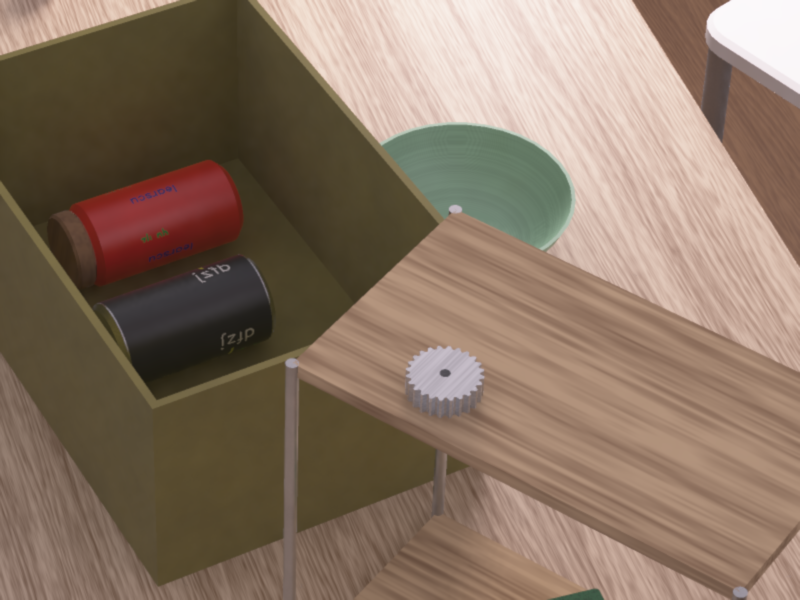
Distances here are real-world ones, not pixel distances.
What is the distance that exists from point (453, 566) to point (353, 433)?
0.114 m

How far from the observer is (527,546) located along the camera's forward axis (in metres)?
2.141

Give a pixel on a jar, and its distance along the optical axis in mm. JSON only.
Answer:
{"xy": [146, 225], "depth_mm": 2284}

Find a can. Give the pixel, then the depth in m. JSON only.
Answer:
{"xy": [191, 317], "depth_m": 2.212}

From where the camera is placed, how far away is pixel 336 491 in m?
2.136

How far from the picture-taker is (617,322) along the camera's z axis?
1888mm

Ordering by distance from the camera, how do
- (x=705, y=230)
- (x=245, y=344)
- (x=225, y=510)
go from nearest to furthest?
(x=225, y=510) < (x=245, y=344) < (x=705, y=230)

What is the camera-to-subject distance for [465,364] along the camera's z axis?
1.835 meters

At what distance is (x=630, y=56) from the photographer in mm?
2549

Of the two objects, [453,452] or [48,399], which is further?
[48,399]

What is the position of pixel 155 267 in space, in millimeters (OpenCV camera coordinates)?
(-183, -24, 2315)

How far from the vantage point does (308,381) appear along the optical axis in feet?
6.080

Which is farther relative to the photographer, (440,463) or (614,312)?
(440,463)

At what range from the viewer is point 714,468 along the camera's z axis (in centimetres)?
179.9

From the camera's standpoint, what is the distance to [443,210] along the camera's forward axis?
2.393 meters

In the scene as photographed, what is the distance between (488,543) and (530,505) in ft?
0.186

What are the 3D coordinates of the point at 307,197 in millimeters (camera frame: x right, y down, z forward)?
(-70, -77, 2329)

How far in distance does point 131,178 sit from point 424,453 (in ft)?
1.237

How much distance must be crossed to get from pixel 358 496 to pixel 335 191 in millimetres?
250
